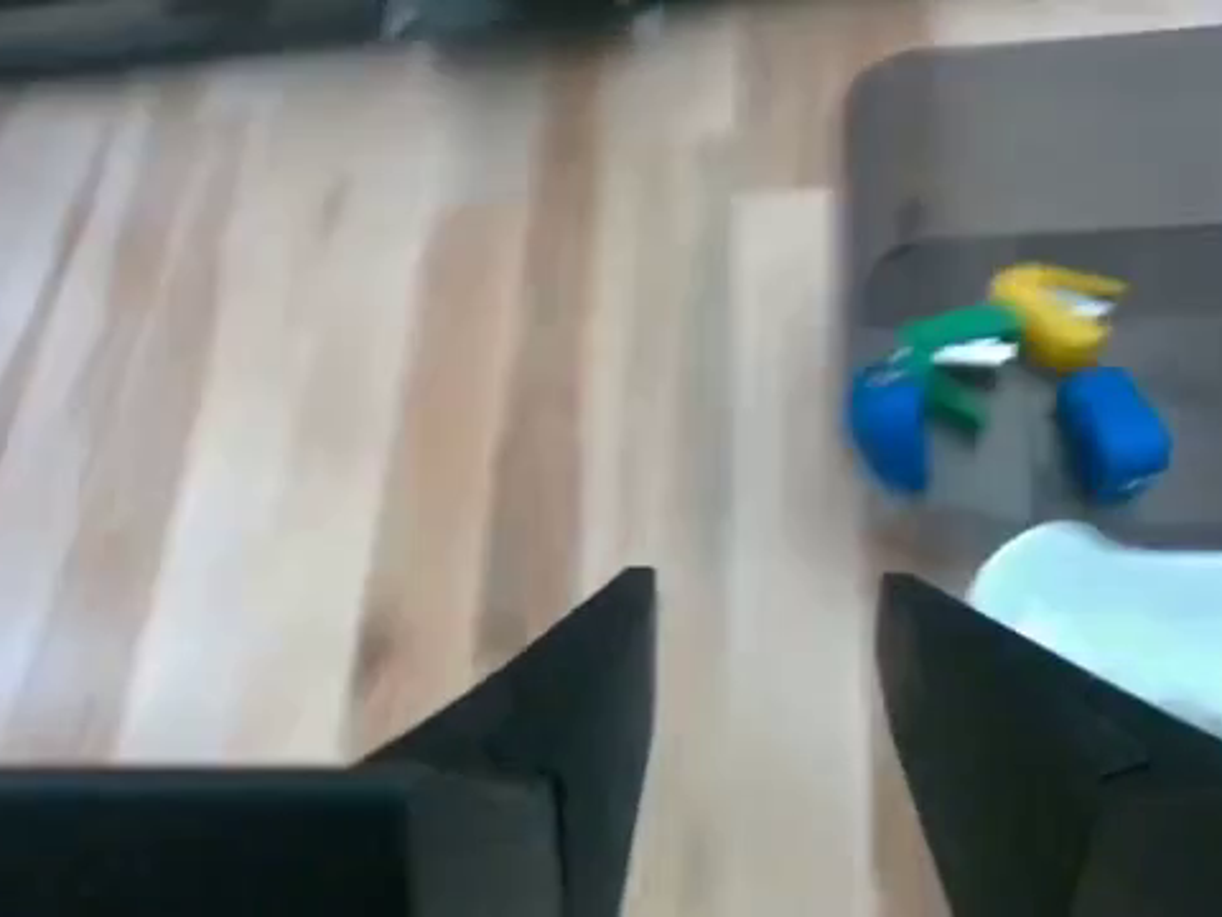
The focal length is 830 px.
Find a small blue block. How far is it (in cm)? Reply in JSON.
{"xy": [1116, 434], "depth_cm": 24.2}
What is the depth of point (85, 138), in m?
0.425
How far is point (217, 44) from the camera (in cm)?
40.1
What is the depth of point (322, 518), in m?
0.314
